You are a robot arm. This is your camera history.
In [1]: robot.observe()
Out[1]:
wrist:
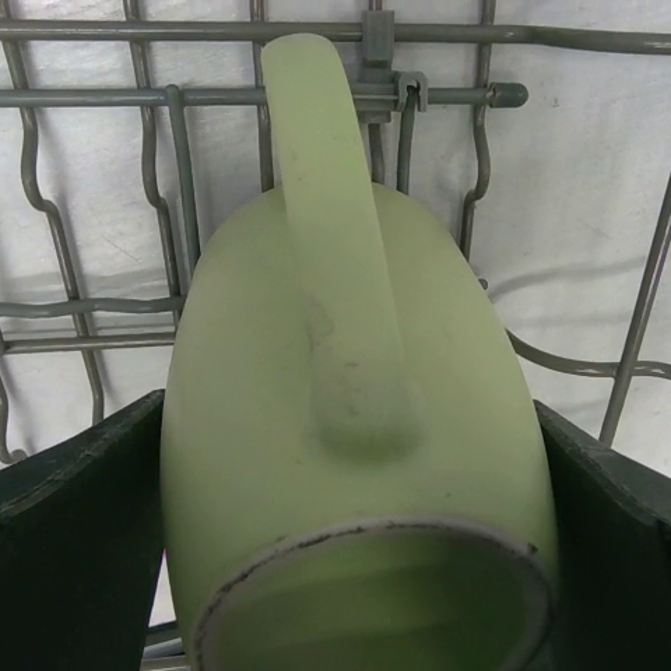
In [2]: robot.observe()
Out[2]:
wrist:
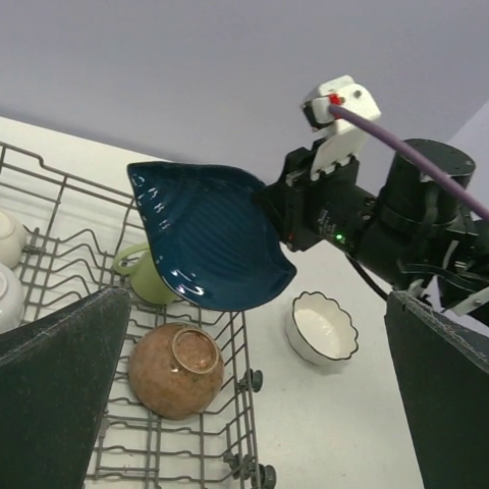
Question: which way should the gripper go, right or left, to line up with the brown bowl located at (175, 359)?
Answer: left

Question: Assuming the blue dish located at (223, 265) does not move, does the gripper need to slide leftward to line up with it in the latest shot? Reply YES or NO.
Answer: YES

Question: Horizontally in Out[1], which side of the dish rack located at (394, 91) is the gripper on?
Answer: left

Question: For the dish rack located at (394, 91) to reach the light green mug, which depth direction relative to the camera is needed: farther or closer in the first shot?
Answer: closer

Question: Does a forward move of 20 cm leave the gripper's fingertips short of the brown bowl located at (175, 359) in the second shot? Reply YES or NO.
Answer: NO

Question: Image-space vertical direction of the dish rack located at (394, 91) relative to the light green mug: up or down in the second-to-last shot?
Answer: up

